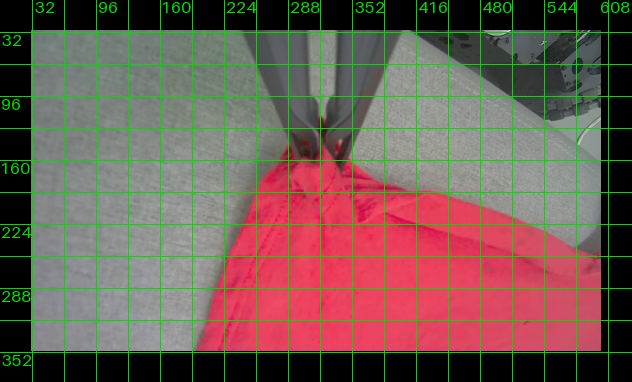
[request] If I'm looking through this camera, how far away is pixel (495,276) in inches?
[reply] Pixel (495,276) sits about 6.8 inches away.
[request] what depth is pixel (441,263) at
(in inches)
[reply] Pixel (441,263) sits about 6.3 inches away.
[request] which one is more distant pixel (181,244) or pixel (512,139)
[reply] Pixel (512,139) is the more distant one.
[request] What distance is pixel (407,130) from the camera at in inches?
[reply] Looks like 5.7 inches.
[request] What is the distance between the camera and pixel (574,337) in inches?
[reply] Somewhere near 8.8 inches.
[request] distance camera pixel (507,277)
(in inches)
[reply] That's 6.9 inches.
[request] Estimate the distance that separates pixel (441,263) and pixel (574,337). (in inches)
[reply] The distance is about 8.0 inches.
